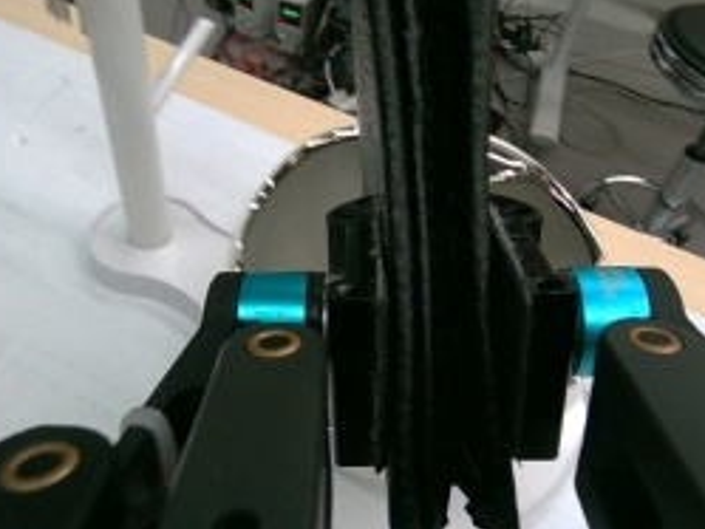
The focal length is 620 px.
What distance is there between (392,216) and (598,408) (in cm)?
3.6

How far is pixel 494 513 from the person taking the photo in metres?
0.093

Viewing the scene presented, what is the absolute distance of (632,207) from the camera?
135.6 cm

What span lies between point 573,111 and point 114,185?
5.164ft

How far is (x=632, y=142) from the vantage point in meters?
1.613

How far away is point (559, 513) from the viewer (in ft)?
0.814

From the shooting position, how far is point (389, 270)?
0.277 ft

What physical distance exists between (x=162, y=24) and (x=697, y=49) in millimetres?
1355

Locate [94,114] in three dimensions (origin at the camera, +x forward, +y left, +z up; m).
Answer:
(0.395, 0.161, 0.094)

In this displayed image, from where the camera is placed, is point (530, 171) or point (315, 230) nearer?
point (530, 171)

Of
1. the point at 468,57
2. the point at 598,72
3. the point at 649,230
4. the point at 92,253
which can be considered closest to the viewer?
the point at 468,57

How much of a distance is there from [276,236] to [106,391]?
0.106 metres

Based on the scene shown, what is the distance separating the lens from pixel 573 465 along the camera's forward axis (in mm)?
252

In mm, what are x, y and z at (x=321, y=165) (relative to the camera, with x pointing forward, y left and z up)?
(231, 11, 37)

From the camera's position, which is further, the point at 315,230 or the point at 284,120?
the point at 284,120

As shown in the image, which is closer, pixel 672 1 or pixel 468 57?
pixel 468 57

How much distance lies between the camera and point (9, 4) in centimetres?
49.6

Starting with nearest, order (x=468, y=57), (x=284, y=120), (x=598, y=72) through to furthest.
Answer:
(x=468, y=57)
(x=284, y=120)
(x=598, y=72)

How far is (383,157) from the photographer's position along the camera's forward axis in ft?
0.259

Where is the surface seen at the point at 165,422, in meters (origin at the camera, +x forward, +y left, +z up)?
(0.073, 0.022, -0.019)

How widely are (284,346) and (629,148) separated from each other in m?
1.718

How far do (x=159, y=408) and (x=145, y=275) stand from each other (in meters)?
0.231

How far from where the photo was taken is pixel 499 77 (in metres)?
1.736
